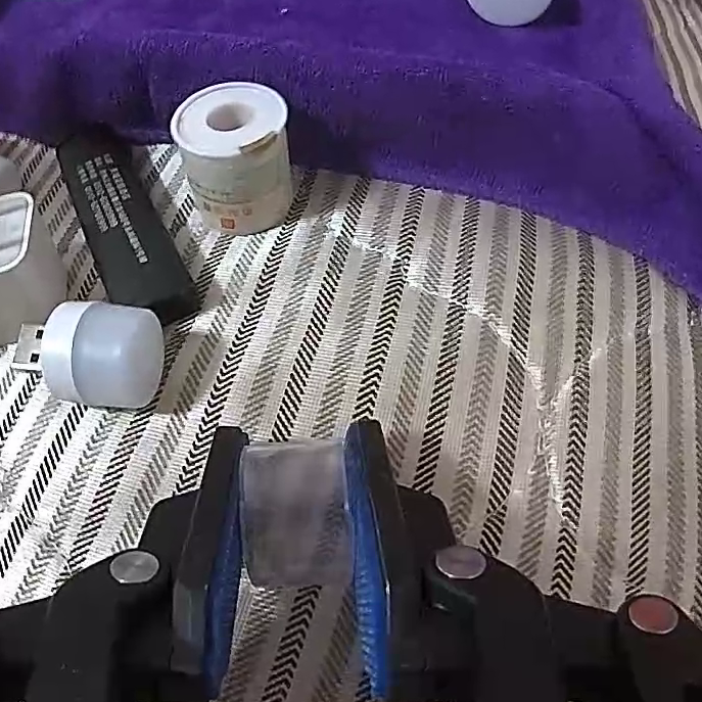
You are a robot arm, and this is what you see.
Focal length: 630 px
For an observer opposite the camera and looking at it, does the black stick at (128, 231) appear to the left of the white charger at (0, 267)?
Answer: Yes
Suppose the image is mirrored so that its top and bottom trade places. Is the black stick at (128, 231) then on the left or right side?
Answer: Left
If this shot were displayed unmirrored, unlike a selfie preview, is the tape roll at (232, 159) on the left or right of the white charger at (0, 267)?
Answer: Right
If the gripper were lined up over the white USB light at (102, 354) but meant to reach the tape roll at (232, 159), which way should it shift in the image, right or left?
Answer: Right
